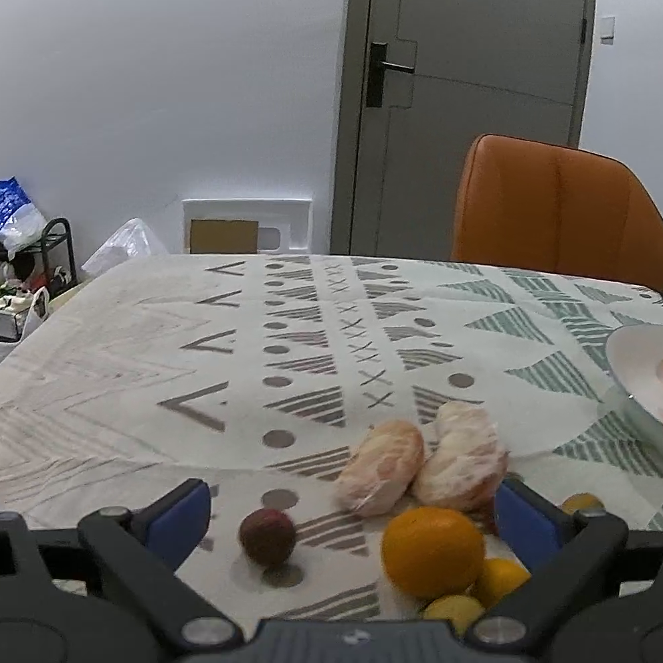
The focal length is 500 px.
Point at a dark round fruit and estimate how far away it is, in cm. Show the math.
Location: (265, 534)
Edges: (240, 525), (293, 547)
Size in pixels = √((293 - 240)² + (547 - 525)²) = 57 px
True size ≈ 2.5 cm
Depth = focal length × true size / size in pixels = 500 × 2.5 / 57 = 21.9 cm
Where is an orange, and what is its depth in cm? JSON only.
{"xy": [432, 550], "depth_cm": 18.1}
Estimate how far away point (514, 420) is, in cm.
30.9
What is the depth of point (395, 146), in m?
1.60
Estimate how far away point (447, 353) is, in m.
0.37
